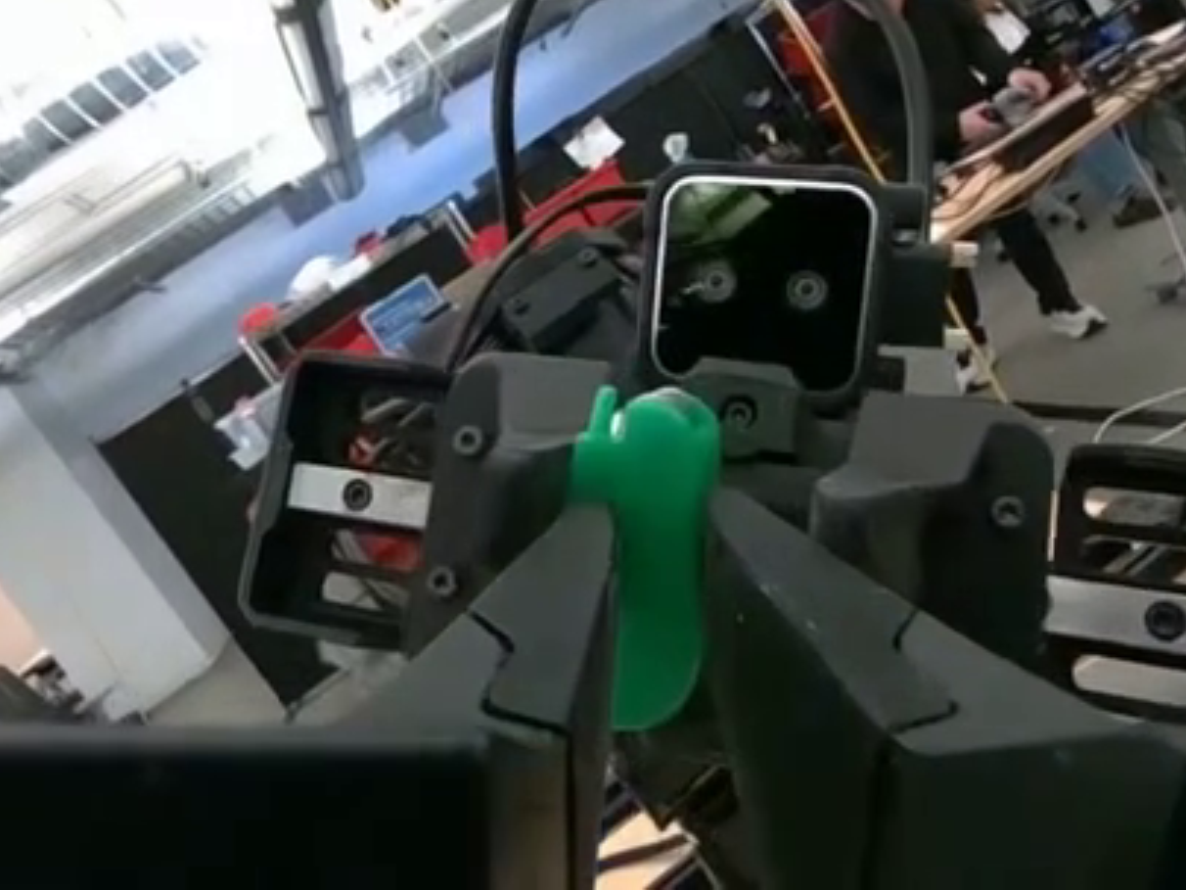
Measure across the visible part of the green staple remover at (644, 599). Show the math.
Real size ≈ 3.7 cm
Endpoints: (644, 395), (644, 726)
Size in the image = 726 − 395 = 331 px
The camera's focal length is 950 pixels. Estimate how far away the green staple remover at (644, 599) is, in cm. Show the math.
Depth = focal length × real size ÷ size in the image = 950 × 3.7 ÷ 331 = 10.6 cm
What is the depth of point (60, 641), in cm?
434.5
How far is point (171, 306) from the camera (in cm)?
449.2
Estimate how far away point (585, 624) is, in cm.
7.3
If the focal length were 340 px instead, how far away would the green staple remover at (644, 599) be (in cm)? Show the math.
Depth = focal length × real size ÷ size in the image = 340 × 3.7 ÷ 331 = 3.8 cm
